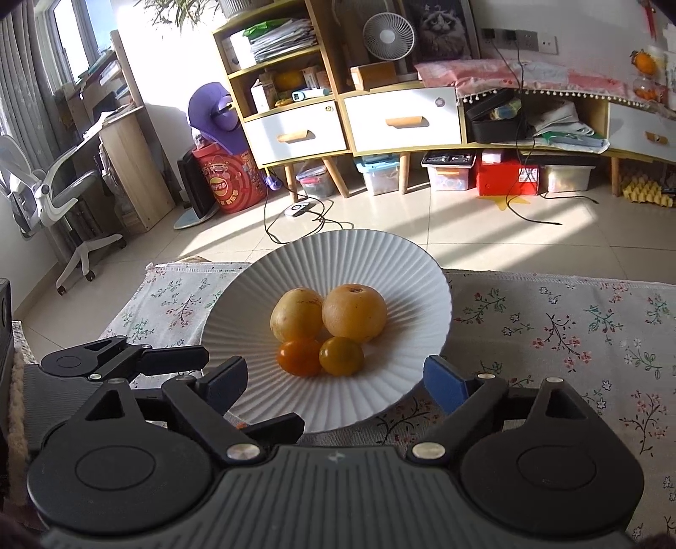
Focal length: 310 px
So how far away from us is the larger tan fruit at x=354, y=311 in this picture? Answer: 0.23 m
Which object, the yellow round fruit at x=296, y=315 or the surface at x=156, y=189, has more distance to the camera? Answer: the surface at x=156, y=189
How do the yellow-orange small fruit at x=341, y=356 and the white ribbed plate at x=423, y=270 compare, which is closer to the camera? Answer: the yellow-orange small fruit
How far are the yellow round fruit at x=296, y=315 and the orange small fruit at x=299, y=357 from each other? Answer: 0.03 m
Compared with the surface at x=154, y=54, is the orange small fruit at x=299, y=357 farther from the camera? Answer yes or no. Answer: no
distance from camera to the surface at x=164, y=207? Answer: 1.68 m
Distance of the larger tan fruit at x=354, y=311 relative to the floral tablecloth at x=571, y=330? Answer: 0.19 m
